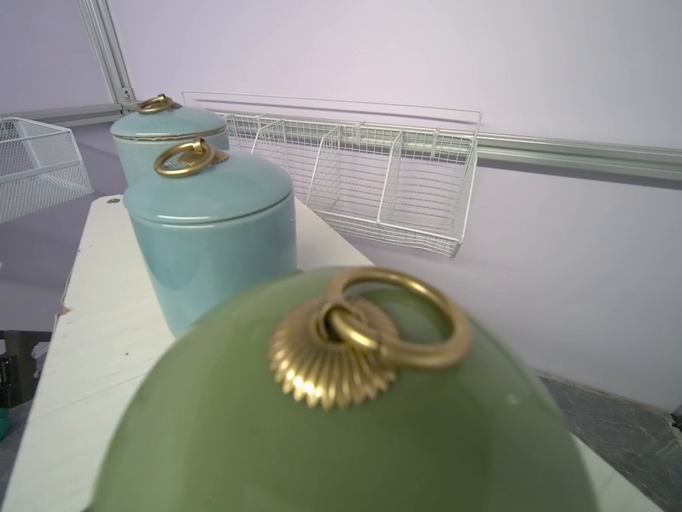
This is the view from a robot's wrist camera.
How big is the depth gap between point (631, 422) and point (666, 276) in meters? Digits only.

0.071

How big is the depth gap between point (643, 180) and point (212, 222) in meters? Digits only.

0.290

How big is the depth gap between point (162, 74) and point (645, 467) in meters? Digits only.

0.127

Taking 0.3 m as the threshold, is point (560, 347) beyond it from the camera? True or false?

True

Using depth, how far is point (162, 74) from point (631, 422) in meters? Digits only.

1.072

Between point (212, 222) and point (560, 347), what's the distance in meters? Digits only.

0.658

